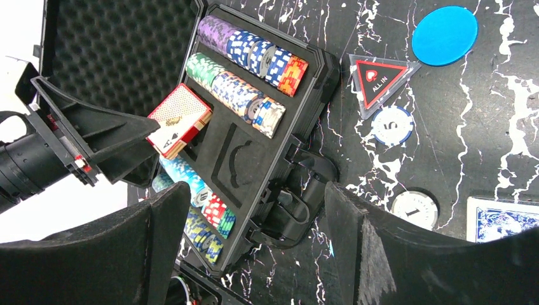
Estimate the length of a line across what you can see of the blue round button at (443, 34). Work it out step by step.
True size ≈ 5.0 cm
Endpoints: (425, 16), (464, 55)
Size in pixels = √((464 − 425)² + (55 − 16)²) = 55 px
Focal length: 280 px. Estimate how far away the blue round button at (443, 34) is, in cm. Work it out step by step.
Distance from the camera = focal length × true size ÷ size in pixels = 280 × 5.0 ÷ 55 = 25.5 cm
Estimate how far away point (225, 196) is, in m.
0.37
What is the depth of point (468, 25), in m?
0.23
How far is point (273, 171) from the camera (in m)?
0.31
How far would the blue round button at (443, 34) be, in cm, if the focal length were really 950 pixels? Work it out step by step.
Distance from the camera = focal length × true size ÷ size in pixels = 950 × 5.0 ÷ 55 = 86.4 cm
